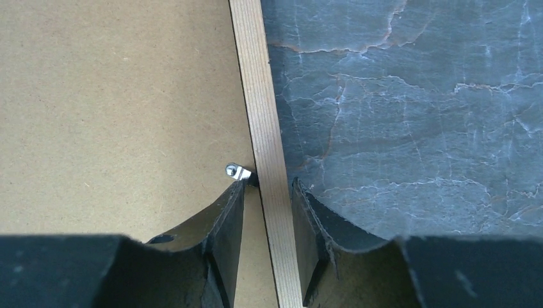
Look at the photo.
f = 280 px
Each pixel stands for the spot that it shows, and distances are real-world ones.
Measured point to point, pixel <233, 160> and pixel <395, 136> are 9.5 cm apart.
The z-distance from the camera to pixel <226, 86> is 15.3 cm.
The distance from the camera to pixel <395, 136> is 16.1 cm.
